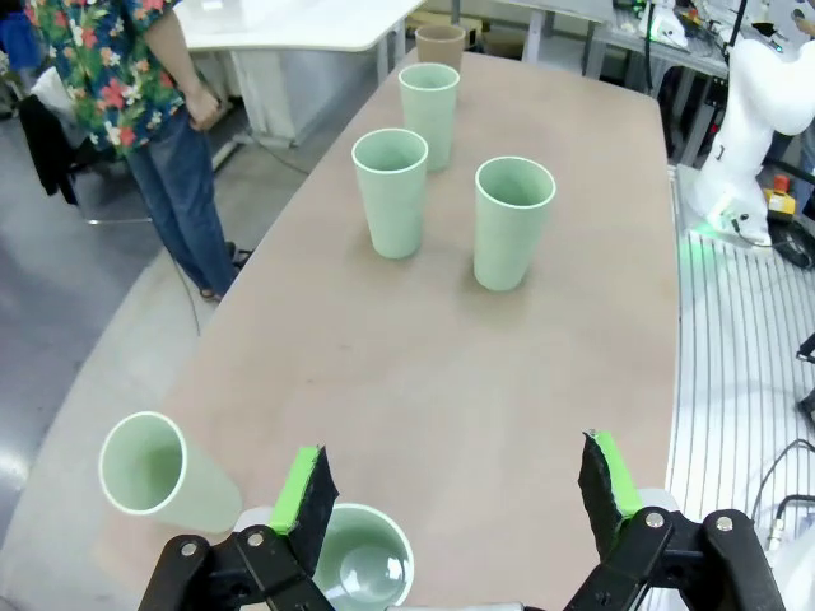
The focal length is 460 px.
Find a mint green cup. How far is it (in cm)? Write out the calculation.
Pixel: (389, 155)
Opposite edges: (361, 194), (424, 194)
Size in the image = 424 - 361 = 63 px
Physical size ≈ 7.6 cm
Depth = focal length × physical size / size in the image = 460 × 7.6 / 63 = 55.5 cm
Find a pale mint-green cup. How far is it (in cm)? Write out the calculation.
Pixel: (516, 190)
Opposite edges: (476, 223), (543, 224)
Size in the image = √((543 - 476)² + (224 - 223)²) = 67 px
Physical size ≈ 7.6 cm
Depth = focal length × physical size / size in the image = 460 × 7.6 / 67 = 52.2 cm
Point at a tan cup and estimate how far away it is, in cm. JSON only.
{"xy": [439, 43], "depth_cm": 70.1}
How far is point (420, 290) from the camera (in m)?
0.602
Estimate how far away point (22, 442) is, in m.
1.377
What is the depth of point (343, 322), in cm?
57.8
